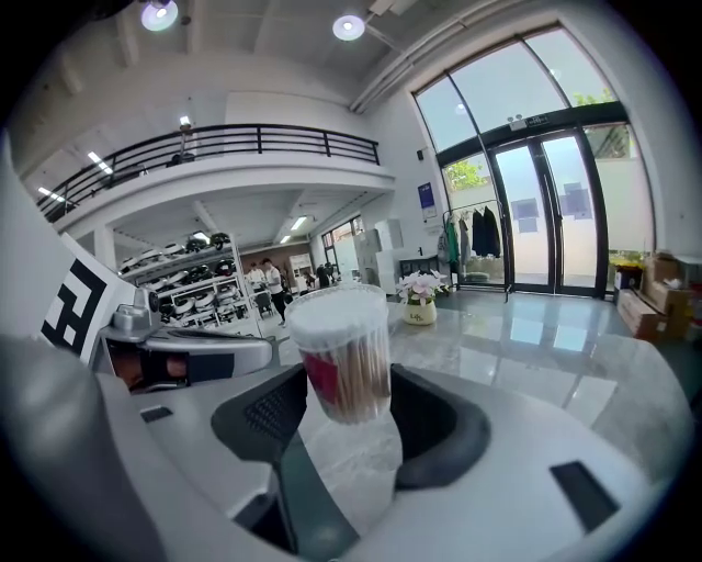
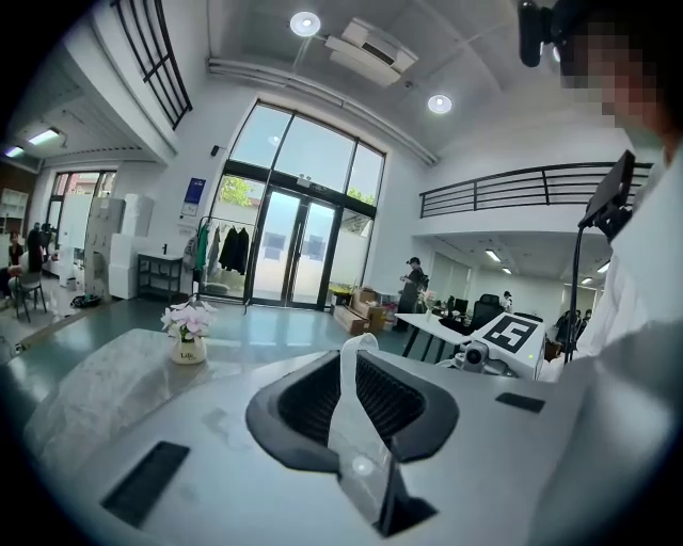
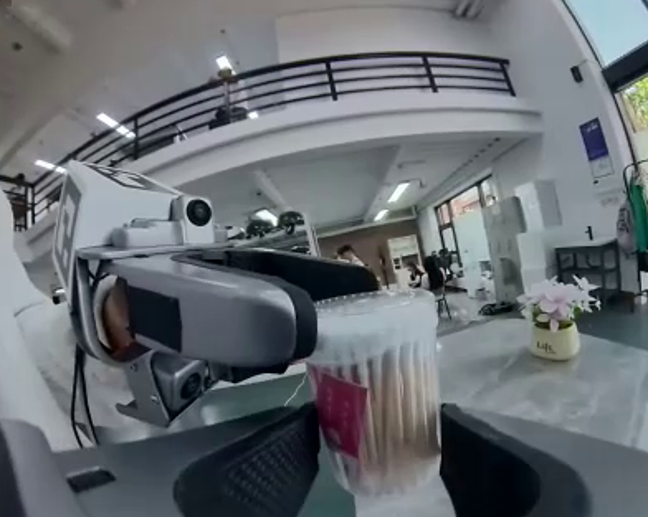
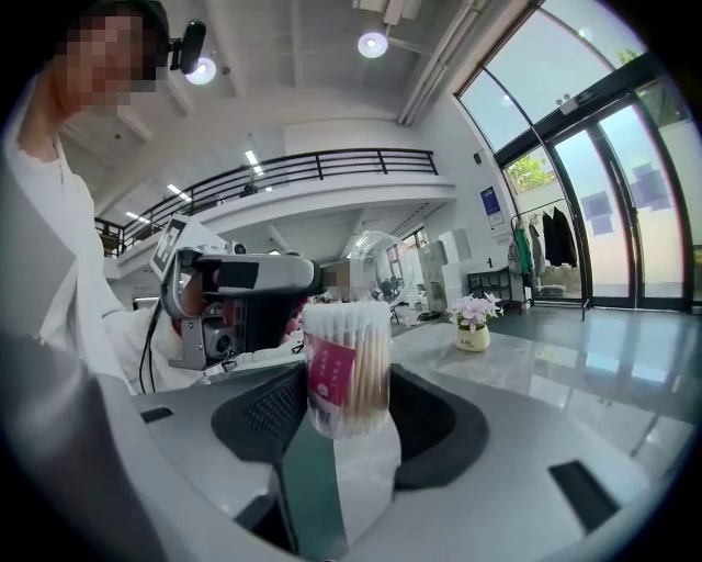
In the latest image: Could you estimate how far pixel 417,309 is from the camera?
Pixel 417,309 sits about 4.9 meters away.
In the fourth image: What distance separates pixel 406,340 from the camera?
I'd estimate 0.7 meters.
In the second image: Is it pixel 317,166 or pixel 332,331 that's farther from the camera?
The farther one is pixel 317,166.
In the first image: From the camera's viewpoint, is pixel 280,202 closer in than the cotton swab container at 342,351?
No.
